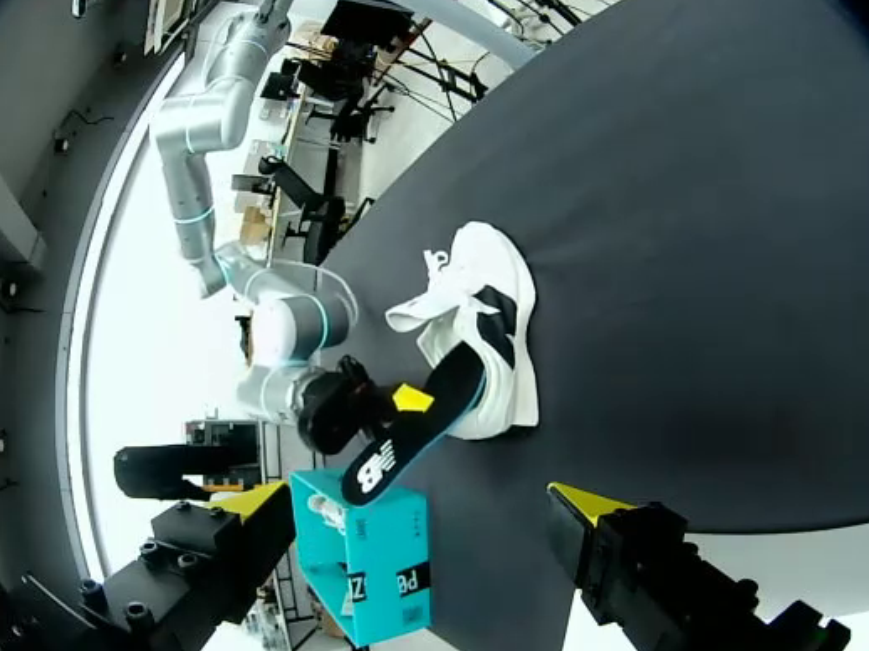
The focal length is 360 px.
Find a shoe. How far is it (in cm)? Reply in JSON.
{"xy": [477, 301], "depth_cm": 40.6}
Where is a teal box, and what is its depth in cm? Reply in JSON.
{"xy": [376, 564], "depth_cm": 51.4}
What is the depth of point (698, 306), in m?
0.249
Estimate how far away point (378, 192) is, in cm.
274.5
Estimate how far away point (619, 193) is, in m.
0.316
